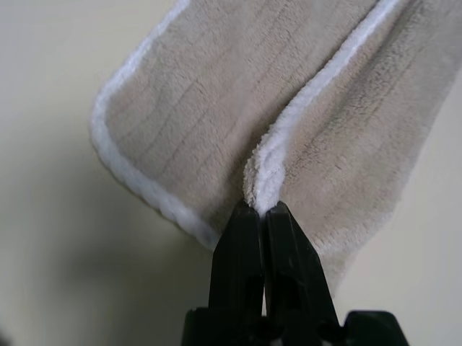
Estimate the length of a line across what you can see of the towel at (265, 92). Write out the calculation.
Physical size ≈ 16.6 cm
Endpoints: (146, 38), (415, 161)
Size in pixels = √((415 - 146)² + (161 - 38)²) = 296 px
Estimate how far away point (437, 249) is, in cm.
16.0
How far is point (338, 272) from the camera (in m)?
0.139
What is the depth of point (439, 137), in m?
0.173
